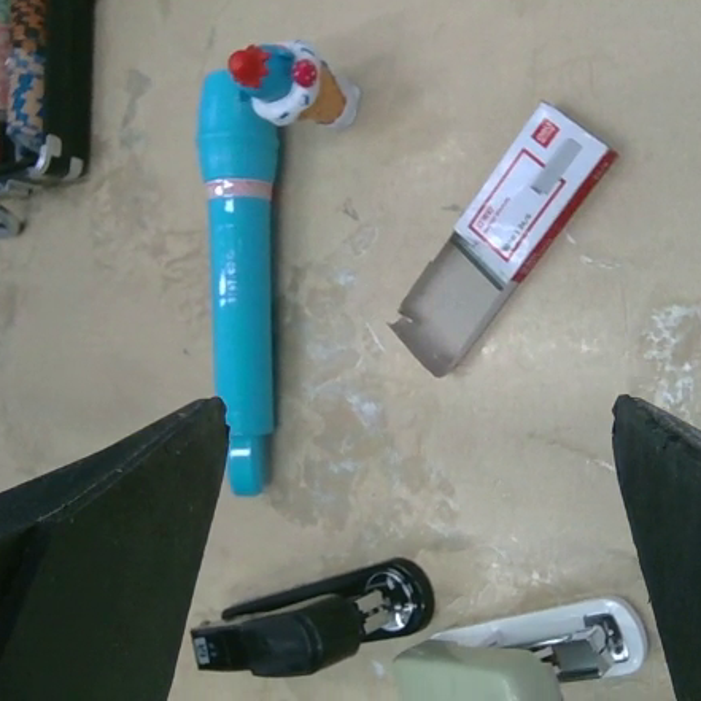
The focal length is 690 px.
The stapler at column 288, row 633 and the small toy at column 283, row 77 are 10 inches apart.
